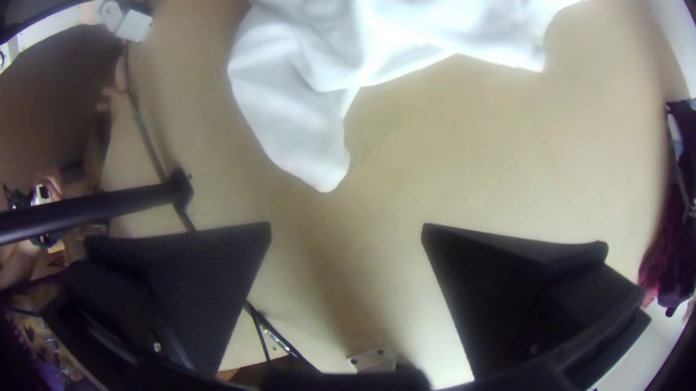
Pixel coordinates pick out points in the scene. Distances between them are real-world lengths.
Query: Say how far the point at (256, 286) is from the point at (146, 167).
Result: It comes to 25.4 cm.
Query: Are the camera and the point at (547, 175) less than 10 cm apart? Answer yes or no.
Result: no
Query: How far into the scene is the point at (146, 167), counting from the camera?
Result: It's about 29.4 cm away.
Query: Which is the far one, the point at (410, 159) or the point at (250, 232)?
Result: My answer is the point at (410, 159).
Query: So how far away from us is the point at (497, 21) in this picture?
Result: Looks like 15.5 cm.
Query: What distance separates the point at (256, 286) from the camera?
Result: Somewhere near 25.1 cm.
